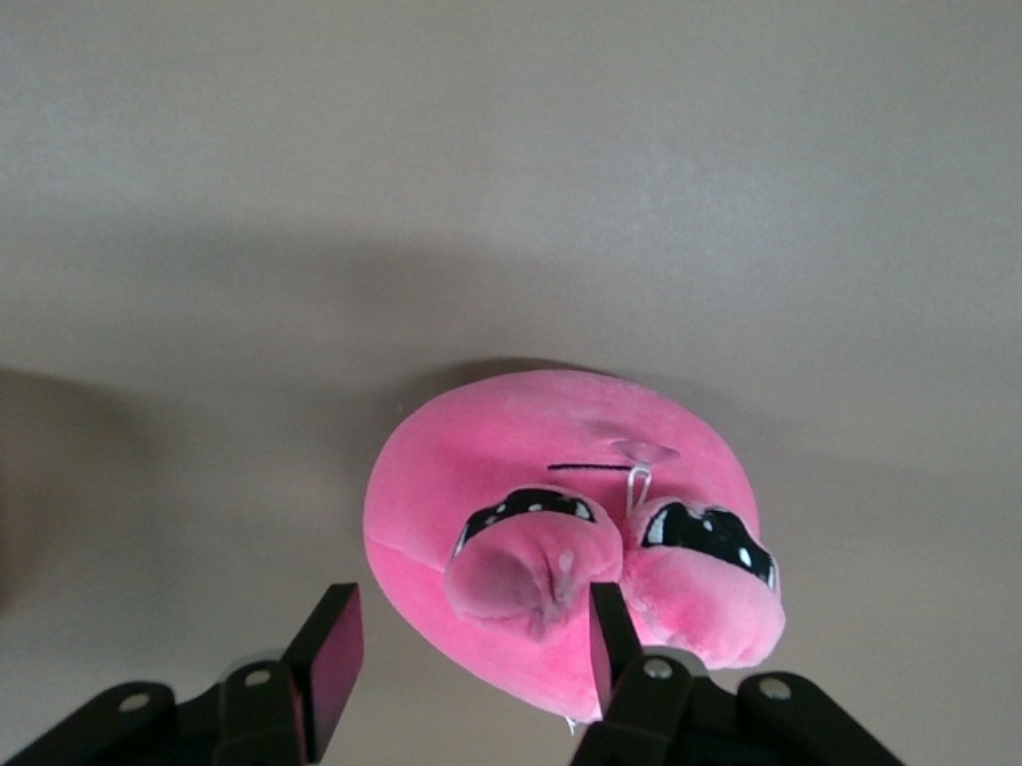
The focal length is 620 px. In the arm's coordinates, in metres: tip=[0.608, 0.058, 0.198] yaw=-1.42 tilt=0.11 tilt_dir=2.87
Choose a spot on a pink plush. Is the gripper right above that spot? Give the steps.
Pink plush: at (502, 506)
Where the gripper would land: (480, 572)
Offset right in the picture ≈ 0.006 m
Offset up in the picture ≈ 0.011 m
Picture right, in the arm's axes = (cos(yaw), sin(yaw)) = (cos(-1.42), sin(-1.42)) = (0.150, -0.989)
Picture up, in the arm's axes = (-sin(yaw), cos(yaw)) = (0.989, 0.150)
Move = offset right × picture right + offset up × picture up = 0.006 × (0.150, -0.989) + 0.011 × (0.989, 0.150) = (0.012, -0.004) m
New position = tip + move = (0.608, 0.058) + (0.012, -0.004) = (0.620, 0.054) m
Length of the move = √(0.012² + (-0.004)²) = 0.013 m
Lined up (within 0.02 m)? 0.013 < 0.02, so yes
